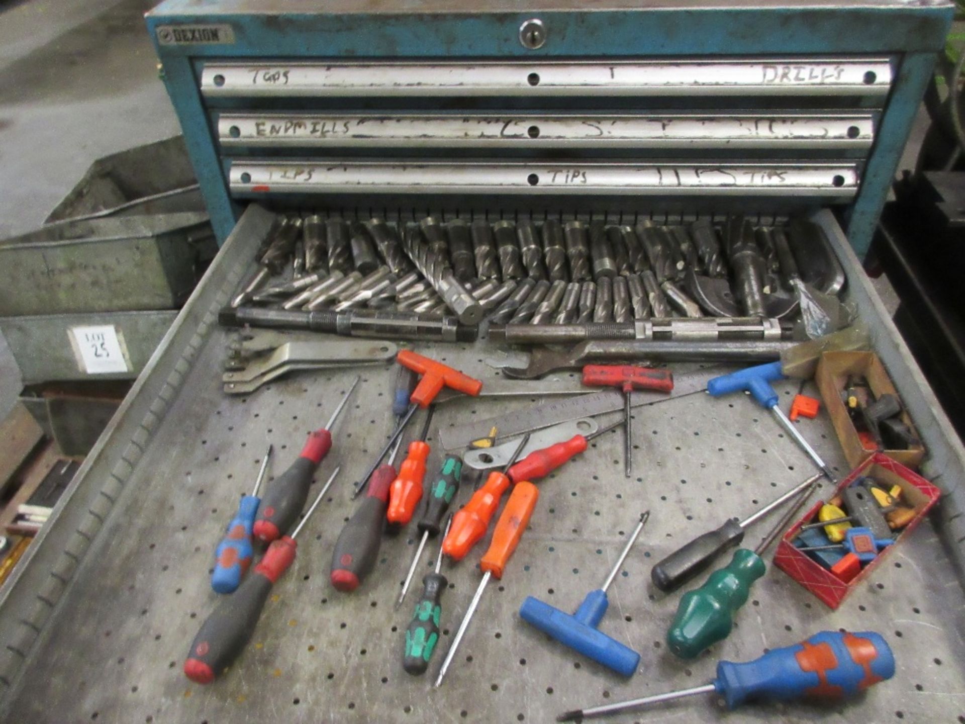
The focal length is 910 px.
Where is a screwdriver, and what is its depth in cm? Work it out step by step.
Position in the image: (242, 608)
Endpoints: (192, 680), (339, 467)
Size in the image = sqrt((339 - 192)^2 + (680 - 467)^2) = 259 px
Actual size ≈ 17.4 cm
Depth = focal length * actual size / size in the image = 910 * 17.4 / 259 = 61.1 cm
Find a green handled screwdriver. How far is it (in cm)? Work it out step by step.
Position in the image: (723, 595)
Endpoints: (675, 652), (815, 479)
Size in the image = sqrt((815 - 675)^2 + (652 - 479)^2) = 223 px
Actual size ≈ 14.9 cm
Depth = focal length * actual size / size in the image = 910 * 14.9 / 223 = 60.8 cm
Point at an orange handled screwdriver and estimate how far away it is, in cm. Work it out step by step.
Position in the image: (497, 553)
Endpoints: (437, 687), (530, 483)
Size in the image = sqrt((530 - 437)^2 + (687 - 483)^2) = 224 px
Actual size ≈ 16.3 cm
Depth = focal length * actual size / size in the image = 910 * 16.3 / 224 = 66.2 cm
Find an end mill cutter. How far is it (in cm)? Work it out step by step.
Position in the image: (443, 281)
Endpoints: (405, 235), (478, 323)
Size in the image = sqrt((478 - 405)^2 + (323 - 235)^2) = 114 px
Actual size ≈ 11.0 cm
Depth = focal length * actual size / size in the image = 910 * 11.0 / 114 = 87.8 cm
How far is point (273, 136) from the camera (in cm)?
87.1
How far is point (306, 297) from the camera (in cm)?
89.4
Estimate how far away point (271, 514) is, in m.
0.68
